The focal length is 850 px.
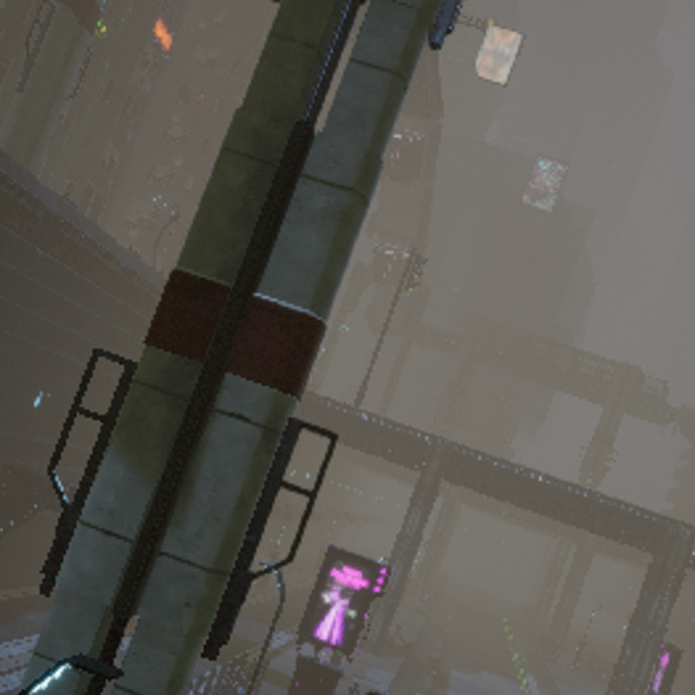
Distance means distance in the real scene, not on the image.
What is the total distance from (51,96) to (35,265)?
29.6 feet

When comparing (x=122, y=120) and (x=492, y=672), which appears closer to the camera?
(x=122, y=120)

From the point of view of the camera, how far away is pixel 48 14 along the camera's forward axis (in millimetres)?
33299

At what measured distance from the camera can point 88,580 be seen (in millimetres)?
11194

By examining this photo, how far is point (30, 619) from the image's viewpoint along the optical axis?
29514mm

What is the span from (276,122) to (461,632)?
222 feet

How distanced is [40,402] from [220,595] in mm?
22003

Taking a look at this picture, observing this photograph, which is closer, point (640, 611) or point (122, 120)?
point (640, 611)

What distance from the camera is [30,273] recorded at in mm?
28500

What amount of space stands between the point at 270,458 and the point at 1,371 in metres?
19.9

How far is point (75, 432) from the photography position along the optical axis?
34302 millimetres

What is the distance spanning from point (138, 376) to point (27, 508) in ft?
66.8

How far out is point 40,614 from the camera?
30.6m

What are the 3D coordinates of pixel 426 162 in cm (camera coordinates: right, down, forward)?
(718, -1551, 7565)

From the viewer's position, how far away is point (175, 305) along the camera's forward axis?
11784 millimetres

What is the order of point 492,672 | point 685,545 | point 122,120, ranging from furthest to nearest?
point 492,672
point 122,120
point 685,545

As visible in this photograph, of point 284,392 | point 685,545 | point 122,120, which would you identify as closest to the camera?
point 284,392

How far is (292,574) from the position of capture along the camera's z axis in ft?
210

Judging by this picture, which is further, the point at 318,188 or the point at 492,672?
the point at 492,672

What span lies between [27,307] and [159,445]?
63.7ft

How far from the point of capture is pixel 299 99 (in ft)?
40.4

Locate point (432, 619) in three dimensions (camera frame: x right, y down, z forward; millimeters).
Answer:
(7419, 23795, 70397)

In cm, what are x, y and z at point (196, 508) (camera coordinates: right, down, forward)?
(-196, 219, 1118)
